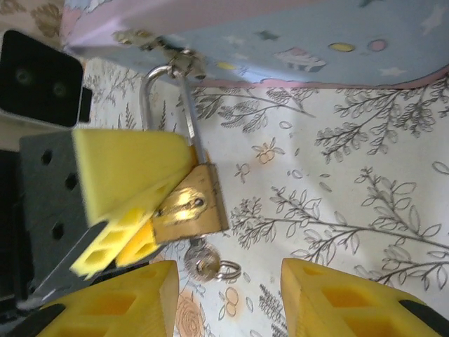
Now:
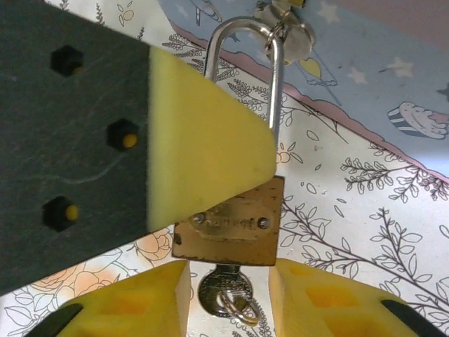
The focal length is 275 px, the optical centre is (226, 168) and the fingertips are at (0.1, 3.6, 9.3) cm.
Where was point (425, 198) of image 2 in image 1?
[406, 139]
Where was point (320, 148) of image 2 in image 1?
[294, 133]
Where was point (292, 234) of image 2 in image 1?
[293, 223]
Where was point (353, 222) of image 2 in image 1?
[341, 193]
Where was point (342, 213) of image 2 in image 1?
[329, 187]
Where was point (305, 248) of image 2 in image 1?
[307, 233]
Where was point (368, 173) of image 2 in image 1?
[341, 137]
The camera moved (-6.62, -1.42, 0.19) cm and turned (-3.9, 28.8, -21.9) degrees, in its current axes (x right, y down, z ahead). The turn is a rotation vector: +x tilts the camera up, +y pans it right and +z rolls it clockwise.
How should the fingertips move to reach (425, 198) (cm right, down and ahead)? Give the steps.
Same point in image 1: (406, 139)
Lens distortion: small
Without the rotation = (406, 139) rotated by (3.9, -28.8, 21.9) degrees = (252, 161)
Shift in x = 252 - 425 = -173 px
Pixels from centre = 252 - 226 = 26 px
Depth = (focal length · move right - pixels from centre · move ahead) / shift = (275 · (-6.62) - 26 · 0.19) / (-173) = (-1820.5 - 4.94) / (-173) = -1825.44 / (-173) = 10.6 cm
Right of the camera = (x - centre x) · depth / focal length = (425 - 226) · 10.6 / 275 = 7.7 cm
Down from the camera = (y - centre y) · depth / focal length = (198 - 168) · 10.6 / 275 = 1.2 cm
Offset = (right, down, depth) - fingertips = (7.7, 1.2, 10.6) - (0.1, 3.6, 9.3) = (7.6, -2.4, 1.3) cm
Would closing now pinch that exact spot? no
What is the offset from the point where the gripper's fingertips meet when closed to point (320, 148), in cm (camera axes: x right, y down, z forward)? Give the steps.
Same point in image 1: (294, 133)
Lens distortion: small
Without the rotation = (294, 133) rotated by (3.9, -28.8, 21.9) degrees = (168, 116)
Shift in x = 168 - 320 = -152 px
Pixels from centre = 168 - 226 = -58 px
Depth = (focal length · move right - pixels from centre · move ahead) / shift = (275 · (-6.62) - (-58) · 0.19) / (-152) = (-1820.5 - (-11.02)) / (-152) = -1809.48 / (-152) = 11.9 cm
Right of the camera = (x - centre x) · depth / focal length = (320 - 226) · 11.9 / 275 = 4.1 cm
Down from the camera = (y - centre y) · depth / focal length = (148 - 168) · 11.9 / 275 = -0.9 cm
Offset = (right, down, depth) - fingertips = (4.1, -0.9, 11.9) - (0.1, 3.6, 9.3) = (4.0, -4.5, 2.6) cm
Would closing now pinch that exact spot? no
